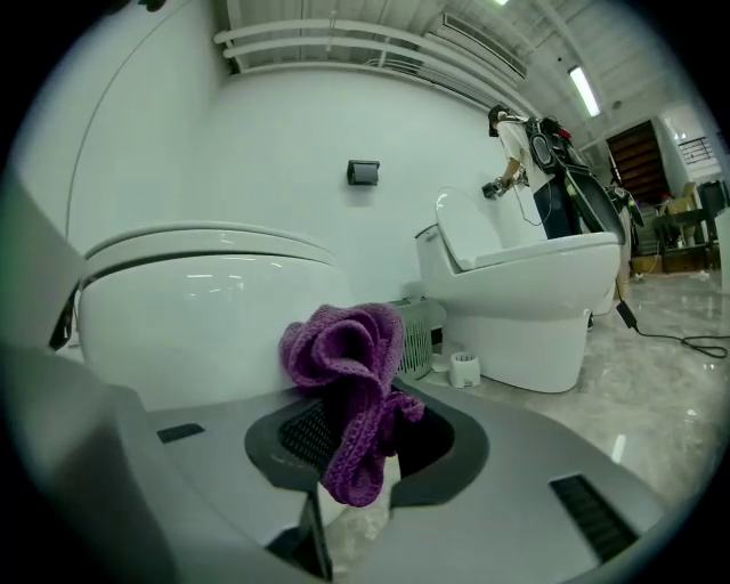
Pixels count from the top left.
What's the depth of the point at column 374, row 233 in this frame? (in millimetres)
The camera is 935 millimetres from the point at column 374, row 233.

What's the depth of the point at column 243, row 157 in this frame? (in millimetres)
The camera is 760 millimetres from the point at column 243, row 157.

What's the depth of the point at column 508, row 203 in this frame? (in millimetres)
The camera is 1268 millimetres from the point at column 508, row 203.

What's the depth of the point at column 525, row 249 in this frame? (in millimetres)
The camera is 336 millimetres from the point at column 525, row 249.

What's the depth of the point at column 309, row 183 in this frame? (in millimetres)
The camera is 860 millimetres from the point at column 309, row 183.

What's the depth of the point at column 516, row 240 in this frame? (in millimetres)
The camera is 1252 millimetres from the point at column 516, row 240.

